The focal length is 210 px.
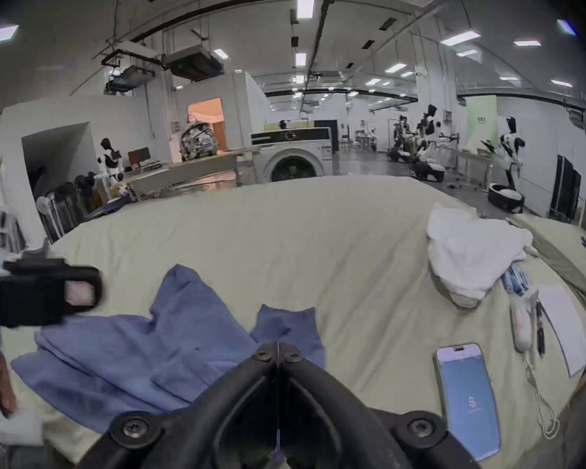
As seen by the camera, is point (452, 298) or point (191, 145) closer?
point (452, 298)

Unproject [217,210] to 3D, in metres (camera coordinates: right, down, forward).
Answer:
(-0.261, -0.088, 0.690)

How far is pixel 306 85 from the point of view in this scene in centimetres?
649.6

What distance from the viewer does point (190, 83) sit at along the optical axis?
15.877ft

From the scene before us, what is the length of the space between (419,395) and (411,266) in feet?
0.770

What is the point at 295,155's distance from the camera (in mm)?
1464

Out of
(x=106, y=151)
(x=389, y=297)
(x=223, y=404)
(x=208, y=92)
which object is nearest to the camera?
(x=223, y=404)

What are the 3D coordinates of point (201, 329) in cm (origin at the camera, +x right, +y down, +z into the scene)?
(-12.7, 13.1, 25.0)

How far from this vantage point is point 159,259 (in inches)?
16.76

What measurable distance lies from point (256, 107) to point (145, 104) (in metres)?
3.604

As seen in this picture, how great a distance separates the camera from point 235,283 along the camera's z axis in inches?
13.50

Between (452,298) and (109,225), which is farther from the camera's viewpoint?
(109,225)

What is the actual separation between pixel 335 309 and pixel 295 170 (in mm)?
1406

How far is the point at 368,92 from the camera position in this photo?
249.94 inches

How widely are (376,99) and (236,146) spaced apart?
532.8cm

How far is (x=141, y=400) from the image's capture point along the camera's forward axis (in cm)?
14.0

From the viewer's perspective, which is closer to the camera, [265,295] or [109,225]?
[265,295]

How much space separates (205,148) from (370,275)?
135.4cm

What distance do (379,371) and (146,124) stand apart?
7.212 m

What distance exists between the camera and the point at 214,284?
0.342 m

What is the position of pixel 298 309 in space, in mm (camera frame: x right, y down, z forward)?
(8, 106, 283)

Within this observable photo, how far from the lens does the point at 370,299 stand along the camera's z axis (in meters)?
0.282

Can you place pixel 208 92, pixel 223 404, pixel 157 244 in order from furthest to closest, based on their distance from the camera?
pixel 208 92 > pixel 157 244 > pixel 223 404
